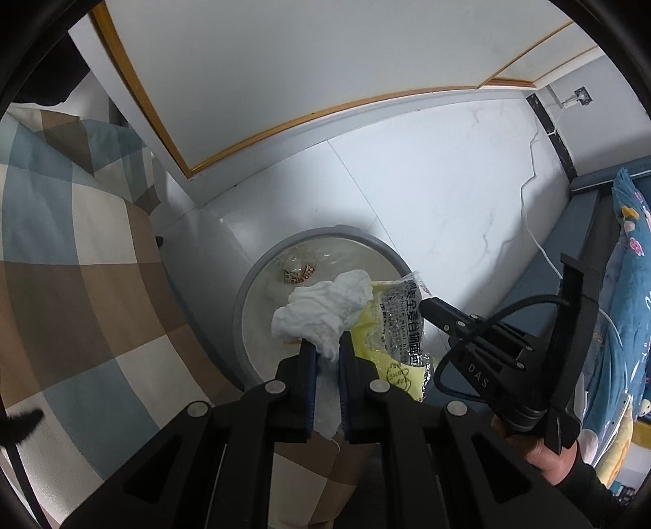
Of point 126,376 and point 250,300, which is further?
point 250,300

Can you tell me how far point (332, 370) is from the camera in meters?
0.11

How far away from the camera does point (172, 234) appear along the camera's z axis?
0.40 m

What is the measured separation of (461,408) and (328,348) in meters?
0.06

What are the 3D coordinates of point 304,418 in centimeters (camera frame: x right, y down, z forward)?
(-0.6, 4.3, 6.8)

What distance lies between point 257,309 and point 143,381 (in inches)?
5.30

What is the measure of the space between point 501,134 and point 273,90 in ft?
2.71

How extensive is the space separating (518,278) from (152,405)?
84.4cm

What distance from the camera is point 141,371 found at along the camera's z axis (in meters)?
0.12

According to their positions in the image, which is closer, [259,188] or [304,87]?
[304,87]

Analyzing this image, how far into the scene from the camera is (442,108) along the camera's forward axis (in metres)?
0.54

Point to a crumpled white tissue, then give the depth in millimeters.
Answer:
[325, 311], 114 millimeters

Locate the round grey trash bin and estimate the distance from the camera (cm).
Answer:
[259,277], 22.7 cm

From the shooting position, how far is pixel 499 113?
0.62 metres

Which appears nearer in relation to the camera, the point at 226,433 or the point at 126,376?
the point at 226,433

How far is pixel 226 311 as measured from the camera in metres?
0.43

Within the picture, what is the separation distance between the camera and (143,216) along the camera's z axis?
191 millimetres

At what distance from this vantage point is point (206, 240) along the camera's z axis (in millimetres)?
419

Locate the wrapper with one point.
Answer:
[396,337]

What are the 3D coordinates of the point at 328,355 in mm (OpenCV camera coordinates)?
(2, 34, 107)

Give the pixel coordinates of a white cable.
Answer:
(536,243)
